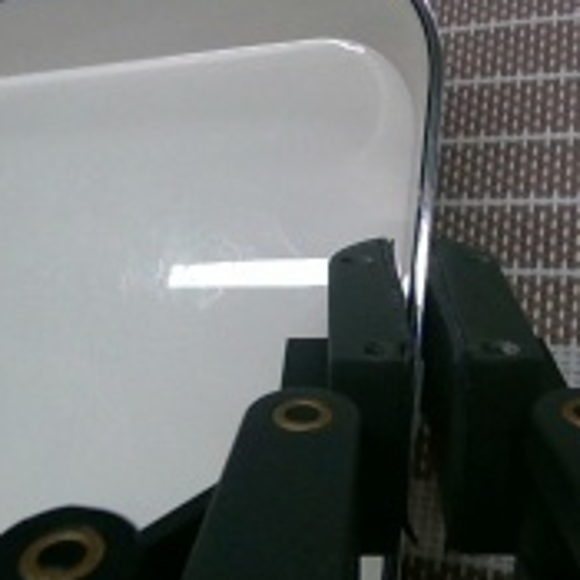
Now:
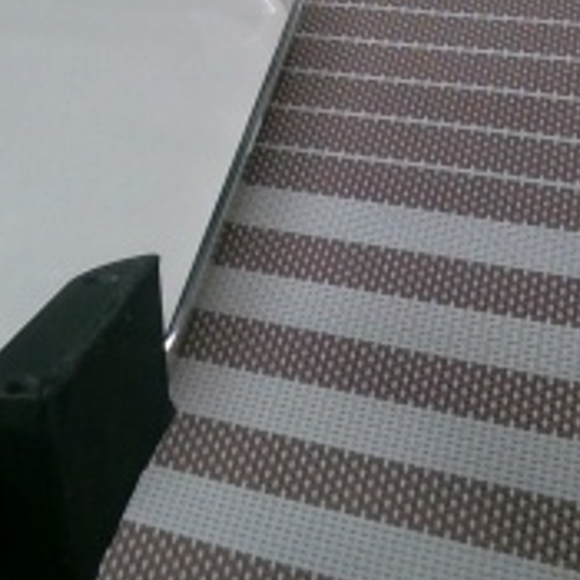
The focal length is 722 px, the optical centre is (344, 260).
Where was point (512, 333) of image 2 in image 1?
out of view
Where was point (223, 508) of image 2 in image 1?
out of view
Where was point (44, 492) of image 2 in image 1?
on the gripper
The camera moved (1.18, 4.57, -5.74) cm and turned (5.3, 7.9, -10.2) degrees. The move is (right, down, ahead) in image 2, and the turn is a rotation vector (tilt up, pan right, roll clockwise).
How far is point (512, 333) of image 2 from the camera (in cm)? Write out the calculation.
In image 1: out of view, so can't triangulate
Depth ≈ 14.4 cm
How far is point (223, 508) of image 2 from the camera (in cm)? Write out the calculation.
In image 1: out of view, so can't triangulate
Depth ≈ 13.5 cm
